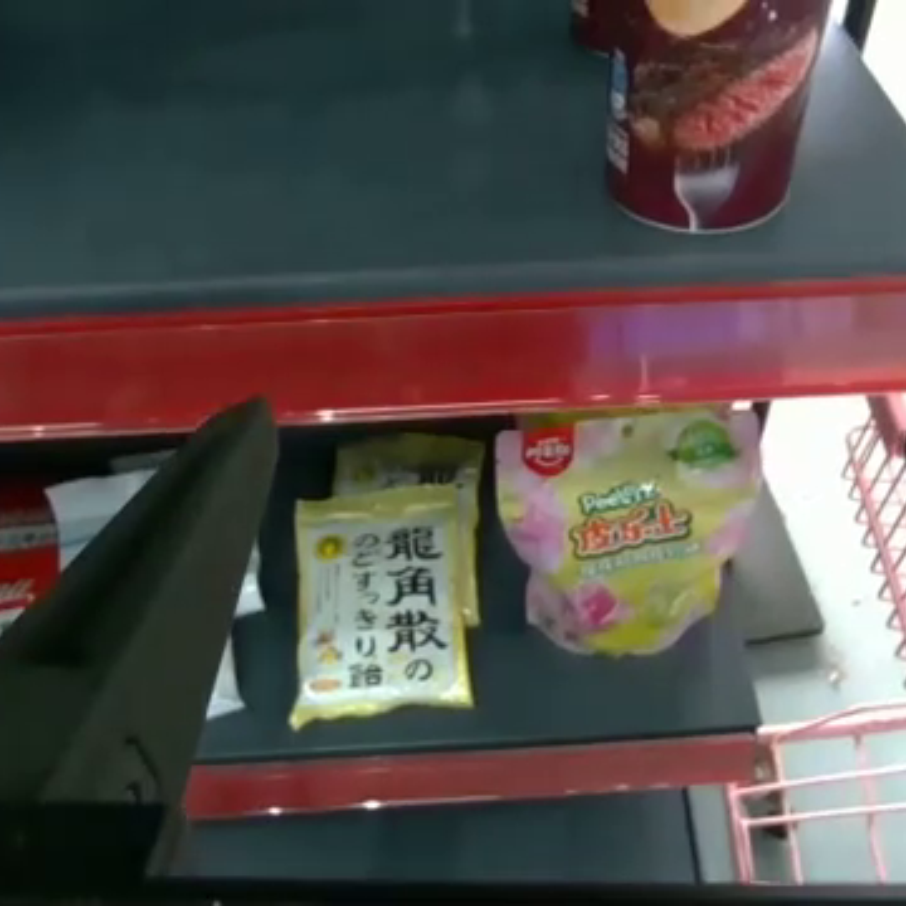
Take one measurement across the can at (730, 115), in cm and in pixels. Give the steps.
Physical span ≈ 5.9 cm
Edge pixels: (610, 115), (801, 115)
Span in pixels = 801 − 610 = 191 px
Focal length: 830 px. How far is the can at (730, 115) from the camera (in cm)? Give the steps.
Distance = focal length × physical span / span in pixels = 830 × 5.9 / 191 = 25.6 cm
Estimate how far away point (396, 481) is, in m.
0.711
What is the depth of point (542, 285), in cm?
26.6
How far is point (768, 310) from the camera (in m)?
0.270
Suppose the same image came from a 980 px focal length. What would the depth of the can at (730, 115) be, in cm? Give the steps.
Distance = focal length × physical span / span in pixels = 980 × 5.9 / 191 = 30.3 cm
